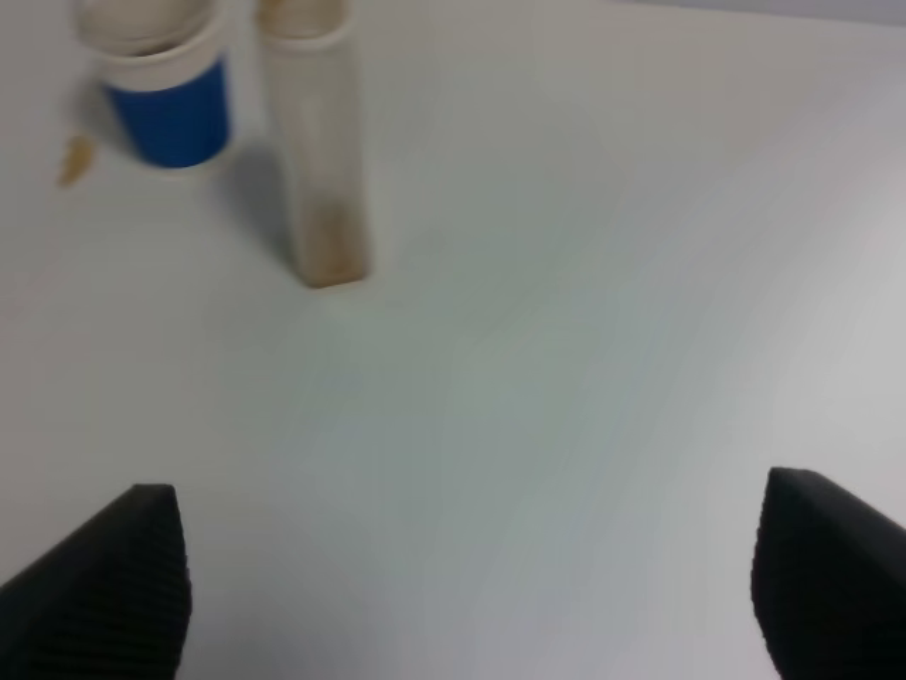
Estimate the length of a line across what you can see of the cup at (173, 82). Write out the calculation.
Real size ≈ 6.4 cm
Edges: (103, 85), (225, 80)
Size in the image = √((225 − 103)² + (85 − 80)²) = 122 px
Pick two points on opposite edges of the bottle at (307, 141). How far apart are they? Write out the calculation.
Real size ≈ 3.9 cm
Edges: (276, 145), (360, 137)
Size in the image = √((360 − 276)² + (145 − 137)²) = 84 px
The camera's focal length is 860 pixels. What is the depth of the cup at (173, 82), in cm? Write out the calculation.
Depth = focal length × real size / size in the image = 860 × 6.4 / 122 = 45.1 cm
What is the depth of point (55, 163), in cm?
51.2
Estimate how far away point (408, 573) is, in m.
0.36
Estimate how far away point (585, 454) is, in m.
0.40
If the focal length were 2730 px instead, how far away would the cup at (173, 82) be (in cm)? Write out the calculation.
Depth = focal length × real size / size in the image = 2730 × 6.4 / 122 = 143.2 cm
